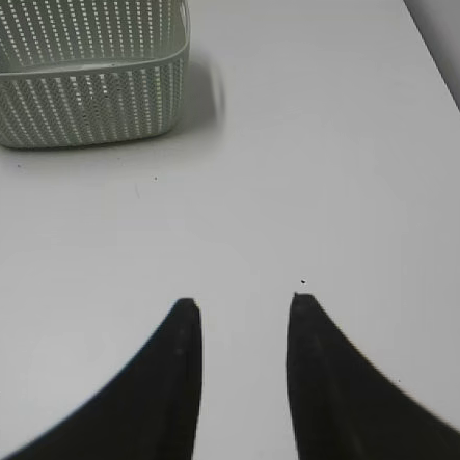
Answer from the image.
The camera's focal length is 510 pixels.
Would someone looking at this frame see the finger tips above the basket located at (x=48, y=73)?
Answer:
no
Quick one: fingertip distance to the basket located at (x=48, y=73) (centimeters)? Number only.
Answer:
34.3
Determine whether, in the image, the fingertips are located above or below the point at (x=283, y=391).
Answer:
above
